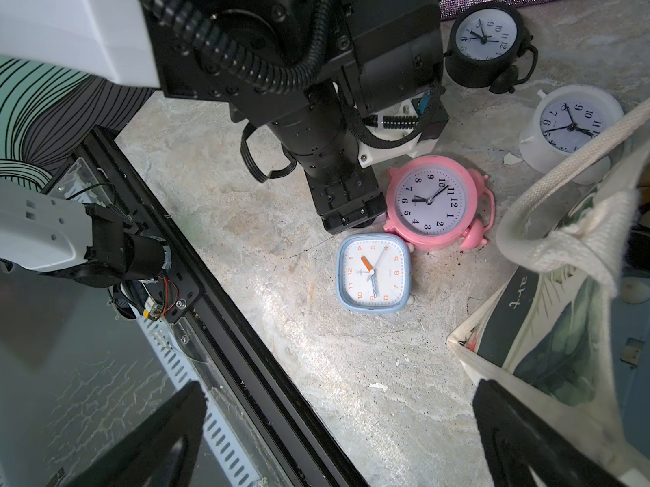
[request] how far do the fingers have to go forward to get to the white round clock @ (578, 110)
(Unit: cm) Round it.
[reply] approximately 28 cm
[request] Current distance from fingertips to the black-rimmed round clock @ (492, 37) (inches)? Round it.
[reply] approximately 17 in
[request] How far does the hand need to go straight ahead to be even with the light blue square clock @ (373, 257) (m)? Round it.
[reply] approximately 0.24 m
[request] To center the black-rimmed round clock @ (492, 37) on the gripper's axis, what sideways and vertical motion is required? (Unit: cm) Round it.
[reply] right: 20 cm / up: 15 cm
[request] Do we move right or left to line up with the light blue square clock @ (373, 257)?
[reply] right
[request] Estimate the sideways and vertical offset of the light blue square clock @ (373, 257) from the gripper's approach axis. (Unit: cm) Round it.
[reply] right: 5 cm / down: 9 cm
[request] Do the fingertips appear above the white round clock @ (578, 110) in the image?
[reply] no
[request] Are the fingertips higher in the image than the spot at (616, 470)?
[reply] yes
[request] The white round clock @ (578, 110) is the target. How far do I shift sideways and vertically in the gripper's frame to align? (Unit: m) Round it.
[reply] right: 0.28 m / up: 0.07 m
